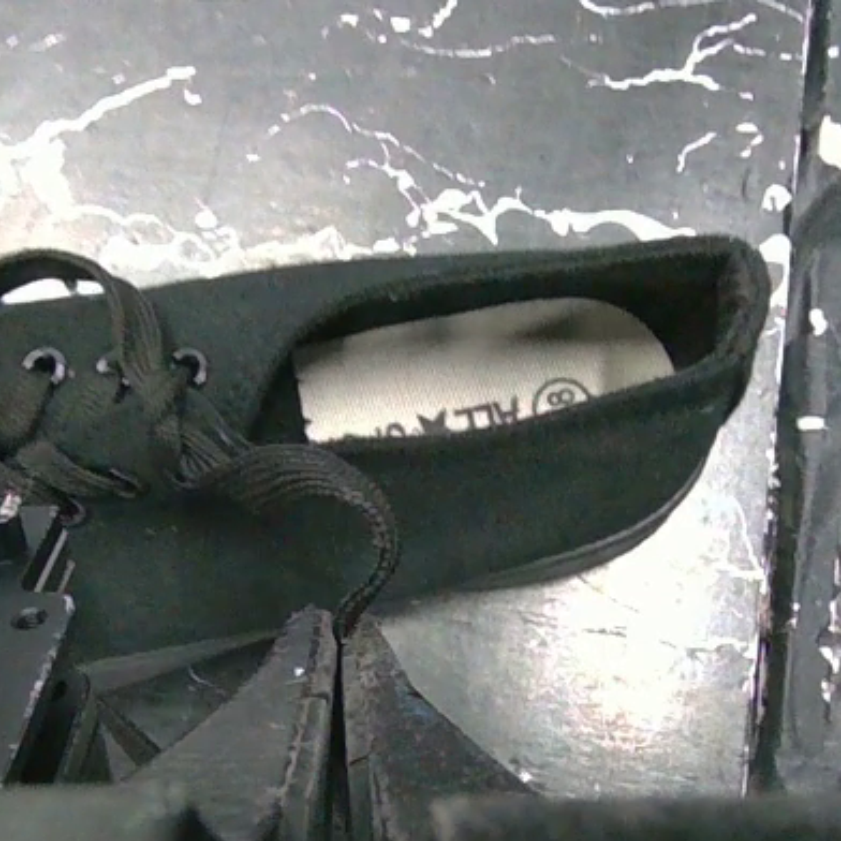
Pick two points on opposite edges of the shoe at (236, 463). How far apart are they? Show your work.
Physical span ≈ 7.2 cm
Edge pixels: (233, 278), (240, 640)
Span in the image = √((240 - 233)² + (640 - 278)²) = 362 px
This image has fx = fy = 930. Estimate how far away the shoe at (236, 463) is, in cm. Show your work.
Depth = focal length × physical span / span in the image = 930 × 7.2 / 362 = 18.5 cm
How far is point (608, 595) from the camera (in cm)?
21.6
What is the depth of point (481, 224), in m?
0.232
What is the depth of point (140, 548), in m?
0.183
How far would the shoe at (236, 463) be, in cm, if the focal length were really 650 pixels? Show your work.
Depth = focal length × physical span / span in the image = 650 × 7.2 / 362 = 12.9 cm
